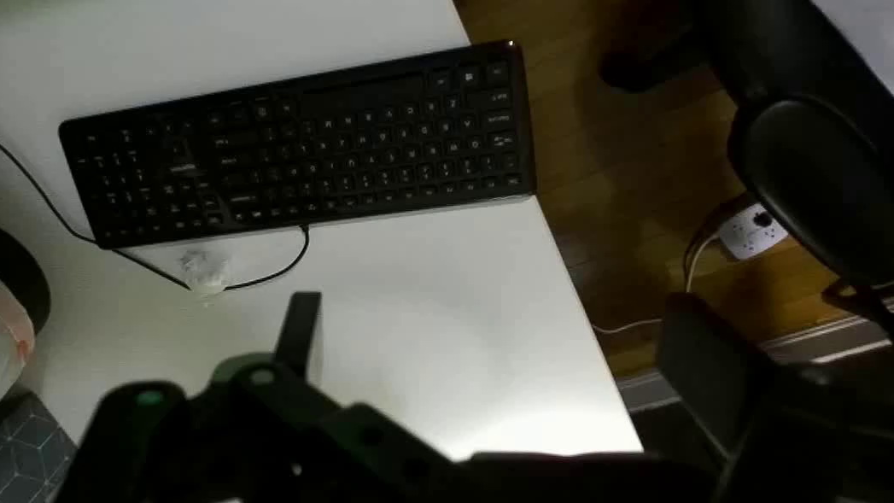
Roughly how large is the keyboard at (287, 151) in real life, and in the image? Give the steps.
Real size ≈ 44.7 cm
Edges: (76, 183), (527, 116)
Apparent size = √((527 - 76)² + (183 - 116)²) = 456 px
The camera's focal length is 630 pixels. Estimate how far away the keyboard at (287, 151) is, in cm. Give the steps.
Distance = focal length × real size / apparent size = 630 × 44.7 / 456 = 61.8 cm
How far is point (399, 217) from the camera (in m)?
0.61
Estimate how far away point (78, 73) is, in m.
0.60
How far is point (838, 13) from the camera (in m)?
0.69
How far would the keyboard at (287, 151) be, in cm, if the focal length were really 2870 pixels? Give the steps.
Distance = focal length × real size / apparent size = 2870 × 44.7 / 456 = 281.3 cm
